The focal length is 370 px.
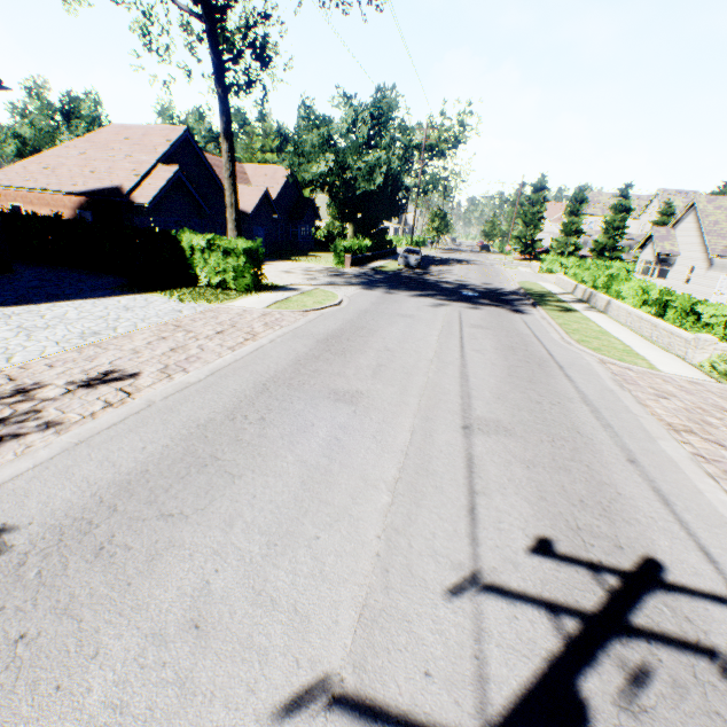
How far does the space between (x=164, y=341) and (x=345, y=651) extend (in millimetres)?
8496

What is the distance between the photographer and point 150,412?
20.1ft

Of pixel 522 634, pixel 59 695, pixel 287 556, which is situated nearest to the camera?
pixel 59 695

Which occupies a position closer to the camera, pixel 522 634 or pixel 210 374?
pixel 522 634

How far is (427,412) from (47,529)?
18.5 feet

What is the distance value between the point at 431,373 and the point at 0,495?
767 centimetres

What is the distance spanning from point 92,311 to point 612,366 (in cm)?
1587

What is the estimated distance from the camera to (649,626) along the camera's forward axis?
11.2 ft

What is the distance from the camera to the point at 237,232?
1600cm

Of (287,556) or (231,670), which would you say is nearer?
(231,670)

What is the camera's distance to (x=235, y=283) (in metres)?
15.7

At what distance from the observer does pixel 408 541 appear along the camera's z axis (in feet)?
13.5

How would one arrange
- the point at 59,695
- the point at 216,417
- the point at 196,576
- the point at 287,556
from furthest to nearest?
the point at 216,417 > the point at 287,556 > the point at 196,576 > the point at 59,695

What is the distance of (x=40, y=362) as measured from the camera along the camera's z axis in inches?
298

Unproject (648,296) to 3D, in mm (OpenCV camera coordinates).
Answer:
(12546, -2956, 16156)

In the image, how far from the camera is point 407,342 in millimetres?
11266

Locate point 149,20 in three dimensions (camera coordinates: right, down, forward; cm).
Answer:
(-918, -1475, 1576)

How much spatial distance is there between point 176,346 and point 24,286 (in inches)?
378

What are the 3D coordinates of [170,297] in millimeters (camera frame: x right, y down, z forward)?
(-7245, -2474, 13757)

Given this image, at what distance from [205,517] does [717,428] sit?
953cm

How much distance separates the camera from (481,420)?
6.97 metres

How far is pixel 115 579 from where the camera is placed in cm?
338
